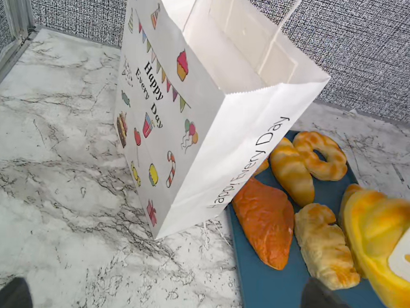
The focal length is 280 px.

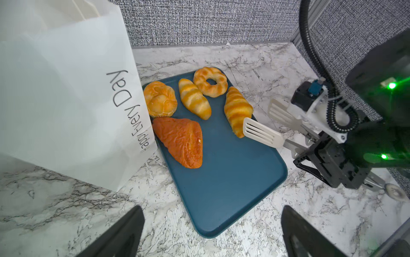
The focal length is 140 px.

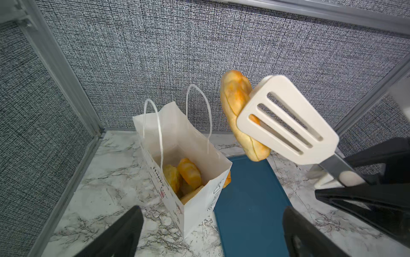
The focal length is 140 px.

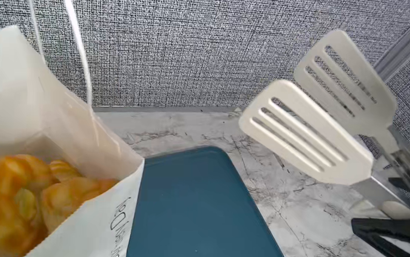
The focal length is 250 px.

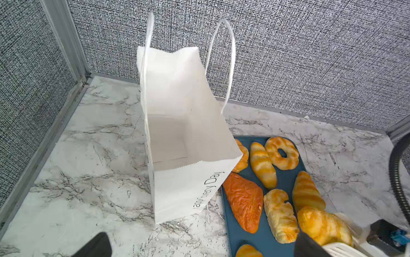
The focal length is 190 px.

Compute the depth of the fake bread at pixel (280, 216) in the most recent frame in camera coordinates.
Around 43.1 cm

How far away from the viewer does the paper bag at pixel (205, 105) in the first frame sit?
Around 21.9 cm

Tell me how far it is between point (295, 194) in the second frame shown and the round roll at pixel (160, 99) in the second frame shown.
Around 39.7 cm

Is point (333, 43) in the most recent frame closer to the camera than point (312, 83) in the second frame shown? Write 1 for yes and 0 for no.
0

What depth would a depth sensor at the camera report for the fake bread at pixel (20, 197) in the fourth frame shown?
Around 21.9 cm

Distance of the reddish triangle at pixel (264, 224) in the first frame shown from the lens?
Around 42.1 cm

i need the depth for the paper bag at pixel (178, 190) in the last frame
Around 27.3 cm

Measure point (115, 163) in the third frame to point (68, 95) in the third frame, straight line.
Around 27.1 cm

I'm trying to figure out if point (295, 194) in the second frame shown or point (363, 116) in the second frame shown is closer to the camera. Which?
Point (363, 116) in the second frame shown

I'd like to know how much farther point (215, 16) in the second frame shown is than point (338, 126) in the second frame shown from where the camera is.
Around 30.3 cm

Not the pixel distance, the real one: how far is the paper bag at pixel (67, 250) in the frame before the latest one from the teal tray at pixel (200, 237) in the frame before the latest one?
Around 30.5 cm

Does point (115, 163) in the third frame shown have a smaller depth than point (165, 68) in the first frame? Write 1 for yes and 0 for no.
0

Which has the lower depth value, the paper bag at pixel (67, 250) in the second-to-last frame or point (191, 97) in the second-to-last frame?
The paper bag at pixel (67, 250) in the second-to-last frame

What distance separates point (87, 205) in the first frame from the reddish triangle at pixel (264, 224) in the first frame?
Around 25.8 cm

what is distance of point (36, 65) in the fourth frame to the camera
Around 24.9 cm

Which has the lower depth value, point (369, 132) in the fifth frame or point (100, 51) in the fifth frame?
Point (100, 51) in the fifth frame

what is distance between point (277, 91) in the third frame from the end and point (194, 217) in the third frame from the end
Around 31.2 cm

